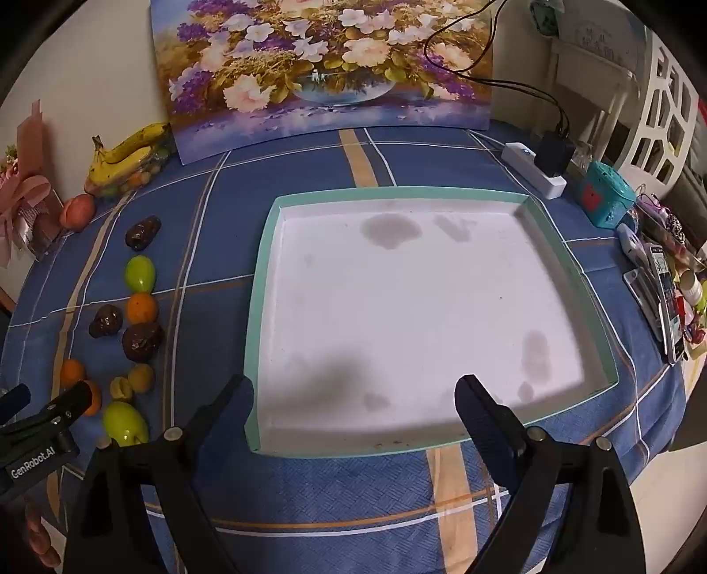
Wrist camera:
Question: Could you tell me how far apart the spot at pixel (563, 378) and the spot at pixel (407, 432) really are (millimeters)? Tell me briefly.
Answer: 143 mm

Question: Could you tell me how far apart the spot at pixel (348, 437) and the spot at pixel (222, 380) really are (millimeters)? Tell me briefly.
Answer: 104 mm

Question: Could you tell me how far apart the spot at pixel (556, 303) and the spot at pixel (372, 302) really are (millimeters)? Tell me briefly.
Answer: 181 mm

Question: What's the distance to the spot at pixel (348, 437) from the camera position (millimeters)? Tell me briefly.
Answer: Somewhere near 162 mm.

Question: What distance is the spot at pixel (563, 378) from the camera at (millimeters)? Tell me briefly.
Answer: Somewhere near 171 mm.

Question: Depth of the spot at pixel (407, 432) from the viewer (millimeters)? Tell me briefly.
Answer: Depth: 163 mm.

